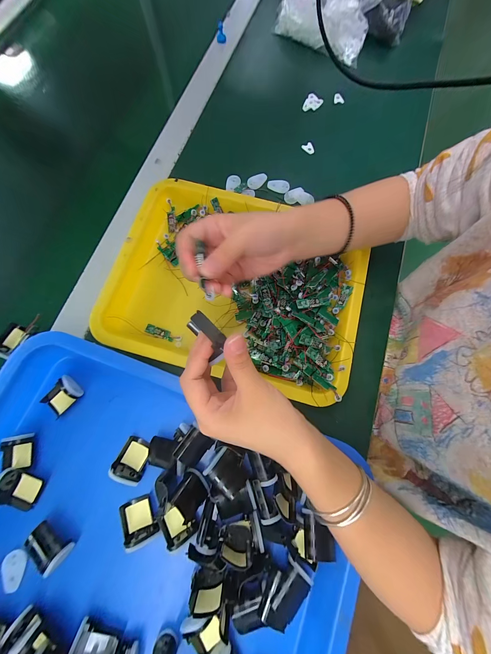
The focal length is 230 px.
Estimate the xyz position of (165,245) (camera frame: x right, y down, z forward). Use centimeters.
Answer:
(-12.0, -12.2, 35.3)

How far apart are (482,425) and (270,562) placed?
24.1cm

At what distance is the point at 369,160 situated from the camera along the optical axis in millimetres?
492

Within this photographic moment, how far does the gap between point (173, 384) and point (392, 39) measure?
773mm

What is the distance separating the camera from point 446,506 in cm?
21.4

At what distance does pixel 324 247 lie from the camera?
25.1 centimetres

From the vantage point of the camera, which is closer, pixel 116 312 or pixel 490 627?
pixel 490 627

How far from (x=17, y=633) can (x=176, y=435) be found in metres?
0.229

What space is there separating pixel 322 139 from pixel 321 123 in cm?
2.7

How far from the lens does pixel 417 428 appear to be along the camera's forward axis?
241 millimetres

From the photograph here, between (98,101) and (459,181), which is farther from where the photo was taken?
(98,101)

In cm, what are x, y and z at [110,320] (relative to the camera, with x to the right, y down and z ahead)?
(-17.4, -0.9, 30.3)

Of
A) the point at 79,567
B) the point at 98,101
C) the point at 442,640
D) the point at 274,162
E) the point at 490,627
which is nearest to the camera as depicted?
the point at 490,627

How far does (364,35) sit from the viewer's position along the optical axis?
1.490ft

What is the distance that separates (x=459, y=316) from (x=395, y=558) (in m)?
0.209

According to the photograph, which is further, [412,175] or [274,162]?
[274,162]

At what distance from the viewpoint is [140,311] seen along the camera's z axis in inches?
12.81

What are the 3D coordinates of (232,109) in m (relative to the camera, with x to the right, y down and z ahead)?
(-0.023, -0.391, 0.422)

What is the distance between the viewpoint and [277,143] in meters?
0.460

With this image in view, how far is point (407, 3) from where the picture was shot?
0.459m

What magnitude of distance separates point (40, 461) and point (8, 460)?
3.3cm

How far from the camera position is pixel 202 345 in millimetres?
184

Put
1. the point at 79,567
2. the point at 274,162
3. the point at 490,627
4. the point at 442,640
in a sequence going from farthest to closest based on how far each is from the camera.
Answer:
the point at 274,162
the point at 79,567
the point at 442,640
the point at 490,627
